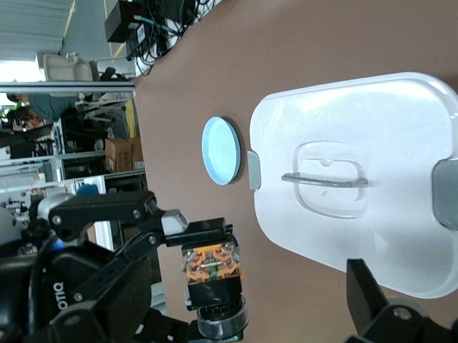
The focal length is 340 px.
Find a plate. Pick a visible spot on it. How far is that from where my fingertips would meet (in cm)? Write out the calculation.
Where the fingertips would meet: pixel (248, 265), depth ≈ 16.4 cm
Plate: pixel (221, 151), depth ≈ 90.3 cm
Ahead = object depth - fingertip depth = 90.3 - 16.4 = 73.9 cm
Right of the fingertips ≈ -12.1 cm
Down from the fingertips ≈ -4.1 cm
Total distance = √(ahead² + right² + down²) = √(73.9² + (-12.1)² + (-4.1)²) = 75.0 cm
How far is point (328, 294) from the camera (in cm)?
65.4
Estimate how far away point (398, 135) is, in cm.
34.5
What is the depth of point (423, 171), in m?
0.326
